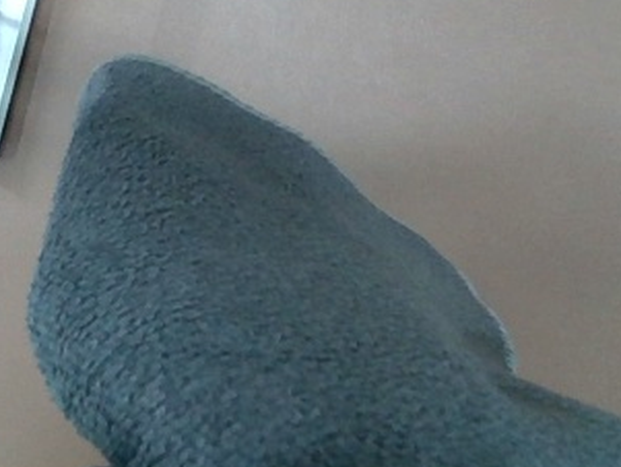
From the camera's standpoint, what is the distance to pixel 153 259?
0.131m

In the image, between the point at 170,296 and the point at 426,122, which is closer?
the point at 170,296

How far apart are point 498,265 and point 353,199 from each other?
0.289 metres

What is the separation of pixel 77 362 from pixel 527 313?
35.3 cm

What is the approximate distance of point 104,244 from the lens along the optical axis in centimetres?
13.2

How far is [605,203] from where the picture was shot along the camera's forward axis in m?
0.425

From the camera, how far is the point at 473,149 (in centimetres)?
45.1

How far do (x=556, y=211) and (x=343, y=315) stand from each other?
0.322 m

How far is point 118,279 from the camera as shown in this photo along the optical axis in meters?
0.128

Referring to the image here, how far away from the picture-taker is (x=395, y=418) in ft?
0.435

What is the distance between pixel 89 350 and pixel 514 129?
358 mm

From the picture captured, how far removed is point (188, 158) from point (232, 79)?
1.240ft

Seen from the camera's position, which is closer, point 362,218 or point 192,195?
point 192,195

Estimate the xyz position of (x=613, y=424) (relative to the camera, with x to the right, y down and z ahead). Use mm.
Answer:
(59, 37, 168)

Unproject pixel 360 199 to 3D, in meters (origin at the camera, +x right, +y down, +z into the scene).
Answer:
(0.011, -0.008, 0.178)

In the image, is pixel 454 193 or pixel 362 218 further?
pixel 454 193

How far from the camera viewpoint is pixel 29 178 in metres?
0.587

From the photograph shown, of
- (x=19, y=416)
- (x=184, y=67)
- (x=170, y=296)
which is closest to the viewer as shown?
(x=170, y=296)

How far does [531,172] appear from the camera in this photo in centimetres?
44.0

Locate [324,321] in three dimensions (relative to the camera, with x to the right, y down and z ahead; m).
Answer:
(0.002, 0.014, 0.136)

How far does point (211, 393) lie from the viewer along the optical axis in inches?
4.71

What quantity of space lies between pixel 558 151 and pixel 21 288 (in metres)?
0.392

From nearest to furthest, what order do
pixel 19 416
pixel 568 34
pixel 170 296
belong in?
pixel 170 296
pixel 568 34
pixel 19 416
